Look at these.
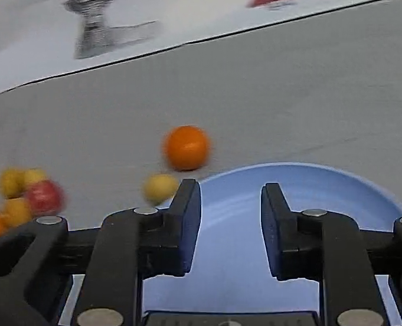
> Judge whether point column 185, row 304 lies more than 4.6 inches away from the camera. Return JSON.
{"estimate": true}
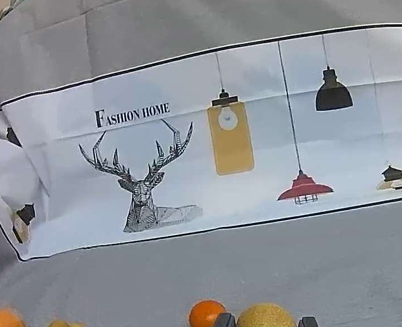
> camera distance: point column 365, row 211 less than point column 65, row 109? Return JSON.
{"estimate": true}
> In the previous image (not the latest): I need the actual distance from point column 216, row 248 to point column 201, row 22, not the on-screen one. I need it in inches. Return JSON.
{"estimate_in": 13}
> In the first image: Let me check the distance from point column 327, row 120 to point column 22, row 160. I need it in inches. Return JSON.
{"estimate_in": 12}
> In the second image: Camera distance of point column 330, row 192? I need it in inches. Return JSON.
{"estimate_in": 23}
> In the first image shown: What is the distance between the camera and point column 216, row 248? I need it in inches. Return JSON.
{"estimate_in": 12}
